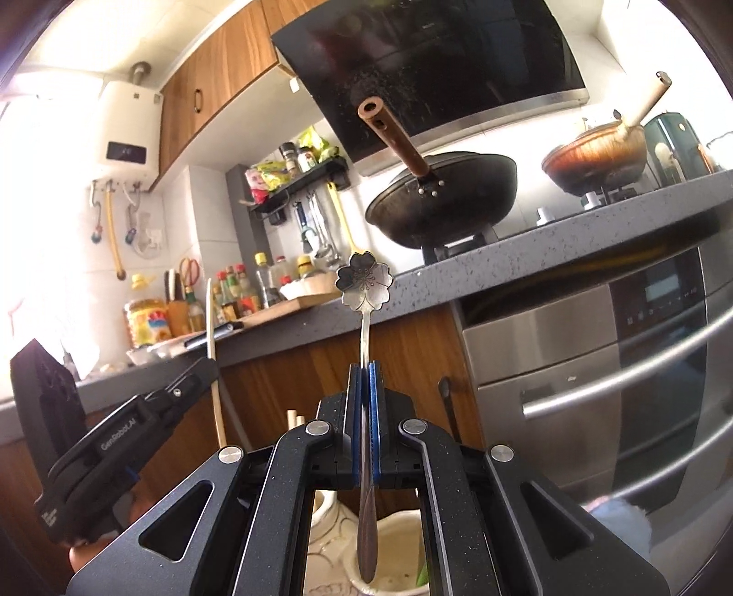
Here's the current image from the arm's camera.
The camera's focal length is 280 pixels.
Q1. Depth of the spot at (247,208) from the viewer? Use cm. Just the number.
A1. 105.3

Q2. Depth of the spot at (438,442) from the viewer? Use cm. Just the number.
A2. 7.1

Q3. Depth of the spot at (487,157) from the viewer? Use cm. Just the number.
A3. 42.3

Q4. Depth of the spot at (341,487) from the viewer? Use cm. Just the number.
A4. 6.7

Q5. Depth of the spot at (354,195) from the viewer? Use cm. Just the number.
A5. 95.8

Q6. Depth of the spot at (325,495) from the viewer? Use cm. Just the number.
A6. 16.7

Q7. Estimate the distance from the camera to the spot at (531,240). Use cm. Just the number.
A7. 25.6

